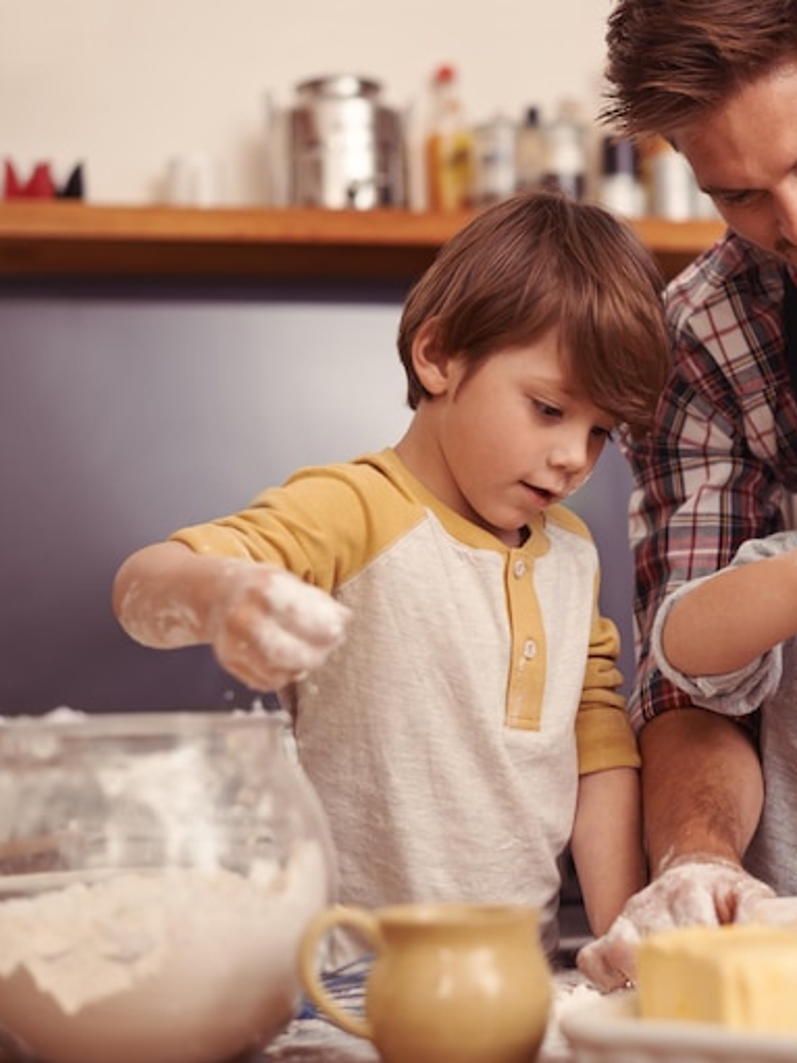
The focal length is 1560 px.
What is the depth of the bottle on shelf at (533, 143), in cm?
308.2
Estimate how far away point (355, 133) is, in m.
2.889
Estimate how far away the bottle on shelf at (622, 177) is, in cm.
312.1
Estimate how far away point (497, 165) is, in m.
3.018
